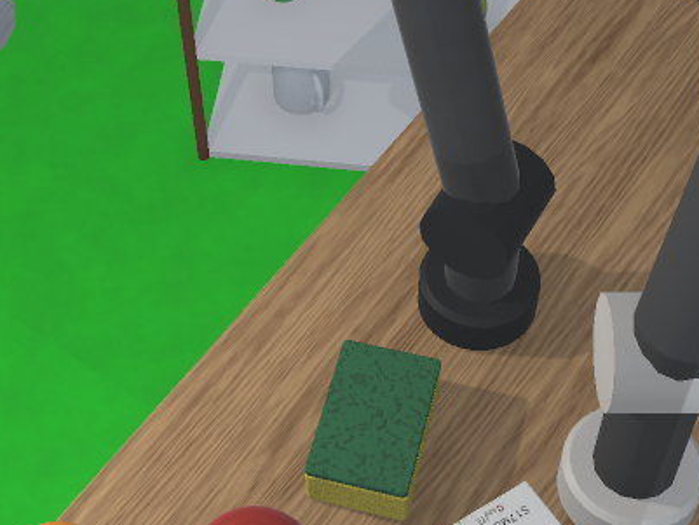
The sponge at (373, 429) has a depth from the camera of 34.4 in.
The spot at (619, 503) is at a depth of 33.4 in.
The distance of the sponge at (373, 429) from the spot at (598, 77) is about 14.2 in.
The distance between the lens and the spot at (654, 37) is 43.8 in.
